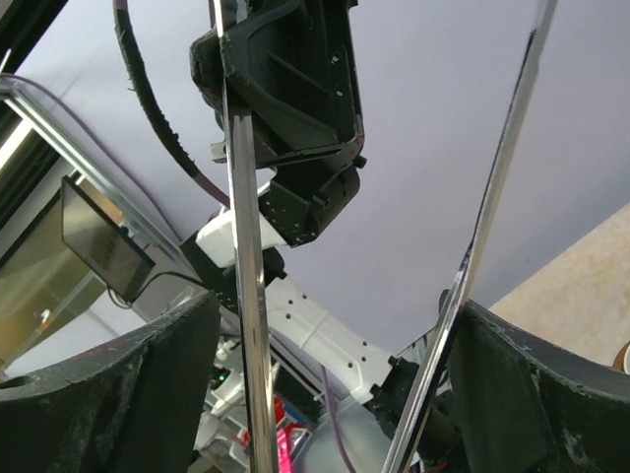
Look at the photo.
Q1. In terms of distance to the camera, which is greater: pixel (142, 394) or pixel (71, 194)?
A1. pixel (71, 194)

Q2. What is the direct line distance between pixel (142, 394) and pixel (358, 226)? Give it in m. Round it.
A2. 0.75

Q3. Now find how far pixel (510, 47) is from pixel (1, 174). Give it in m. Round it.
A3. 3.16

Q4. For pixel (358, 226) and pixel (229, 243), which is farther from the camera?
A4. pixel (358, 226)

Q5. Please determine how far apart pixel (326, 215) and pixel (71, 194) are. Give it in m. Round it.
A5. 0.63

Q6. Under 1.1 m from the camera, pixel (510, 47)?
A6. yes

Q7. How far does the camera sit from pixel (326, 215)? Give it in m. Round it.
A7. 0.35

